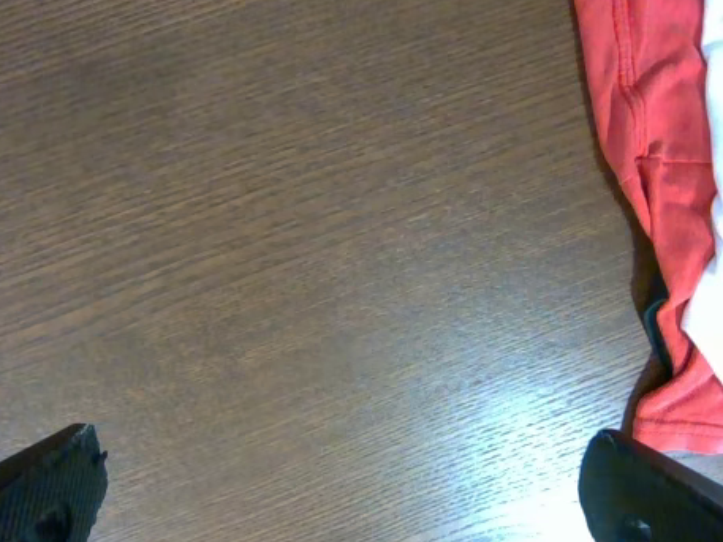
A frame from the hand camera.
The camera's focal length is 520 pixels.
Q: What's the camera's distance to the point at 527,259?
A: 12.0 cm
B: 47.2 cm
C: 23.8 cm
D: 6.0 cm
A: C
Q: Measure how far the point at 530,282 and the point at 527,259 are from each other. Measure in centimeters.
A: 1.0 cm
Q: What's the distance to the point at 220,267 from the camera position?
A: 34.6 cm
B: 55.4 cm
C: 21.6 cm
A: C
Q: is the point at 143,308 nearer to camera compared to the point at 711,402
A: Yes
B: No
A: A
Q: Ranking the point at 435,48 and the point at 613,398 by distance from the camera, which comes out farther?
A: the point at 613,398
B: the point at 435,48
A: A
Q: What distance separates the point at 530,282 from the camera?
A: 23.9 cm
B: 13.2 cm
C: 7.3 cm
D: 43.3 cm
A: A
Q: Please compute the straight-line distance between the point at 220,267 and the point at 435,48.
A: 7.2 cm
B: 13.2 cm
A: B
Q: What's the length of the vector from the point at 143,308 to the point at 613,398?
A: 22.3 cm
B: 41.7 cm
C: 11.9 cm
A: A
